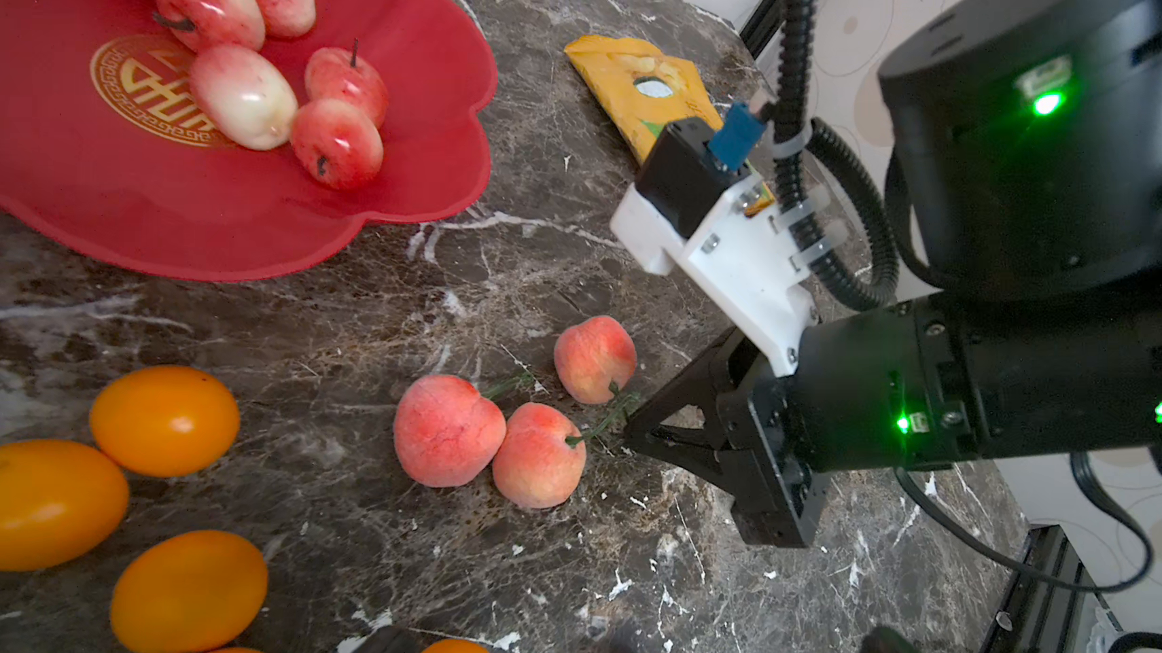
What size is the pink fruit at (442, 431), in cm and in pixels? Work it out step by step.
Real size ≈ 3.9 cm
Edges: (401, 398), (484, 466)
Apparent size = sqrt((484 - 401)^2 + (466 - 398)^2) = 107 px
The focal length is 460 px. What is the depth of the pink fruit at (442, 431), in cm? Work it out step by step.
Depth = focal length * real size / apparent size = 460 * 3.9 / 107 = 16.8 cm
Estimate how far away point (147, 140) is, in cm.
18.9
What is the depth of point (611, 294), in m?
0.300
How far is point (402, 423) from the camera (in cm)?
17.3
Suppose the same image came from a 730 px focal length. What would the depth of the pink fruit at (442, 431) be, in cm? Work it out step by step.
Depth = focal length * real size / apparent size = 730 * 3.9 / 107 = 26.6 cm
